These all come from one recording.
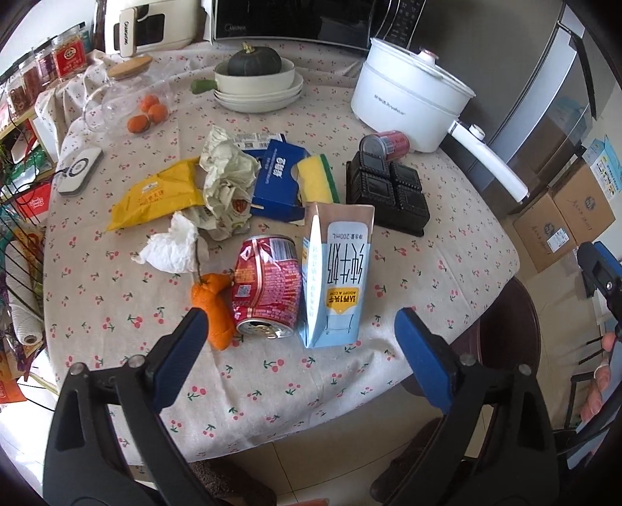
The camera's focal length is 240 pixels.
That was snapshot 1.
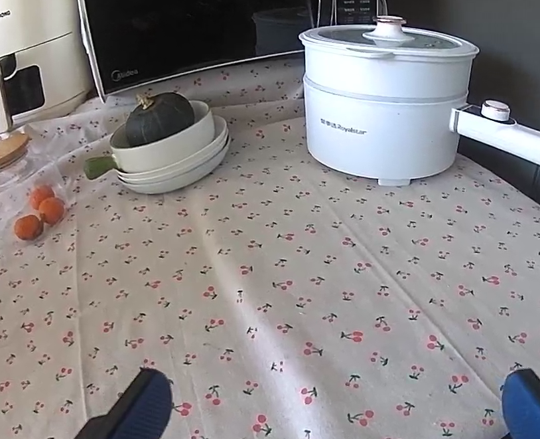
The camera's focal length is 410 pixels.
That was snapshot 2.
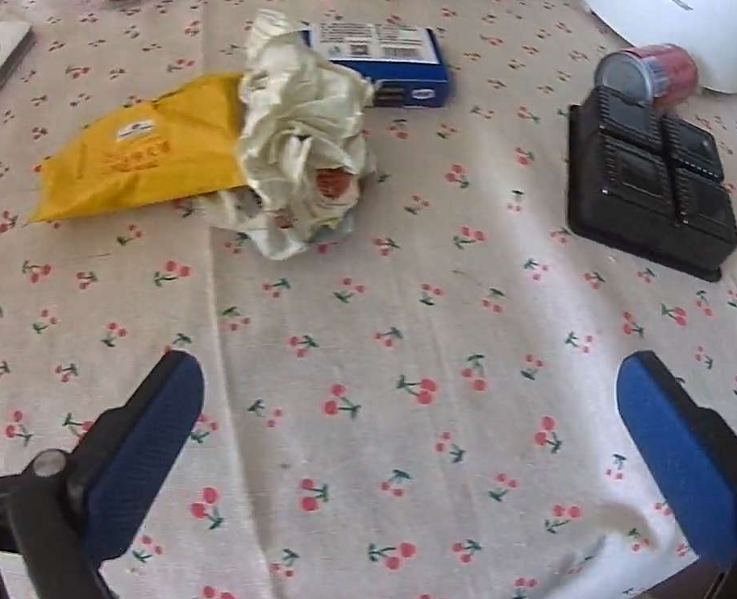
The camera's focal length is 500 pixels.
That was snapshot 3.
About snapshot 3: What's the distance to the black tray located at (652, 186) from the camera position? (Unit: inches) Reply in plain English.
Along the camera's viewing axis, the black tray located at (652, 186) is 9.1 inches out.
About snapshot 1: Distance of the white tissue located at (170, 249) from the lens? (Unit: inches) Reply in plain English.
The depth at the white tissue located at (170, 249) is 7.1 inches.
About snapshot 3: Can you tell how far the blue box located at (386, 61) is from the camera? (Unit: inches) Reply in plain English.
The z-distance from the camera to the blue box located at (386, 61) is 10.8 inches.
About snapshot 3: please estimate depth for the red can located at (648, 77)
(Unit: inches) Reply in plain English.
From the look of it, the red can located at (648, 77) is 10.5 inches from the camera.
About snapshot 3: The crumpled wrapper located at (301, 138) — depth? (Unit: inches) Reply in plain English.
The depth of the crumpled wrapper located at (301, 138) is 8.6 inches.
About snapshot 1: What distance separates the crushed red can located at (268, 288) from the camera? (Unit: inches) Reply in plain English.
The image puts the crushed red can located at (268, 288) at a depth of 7.9 inches.
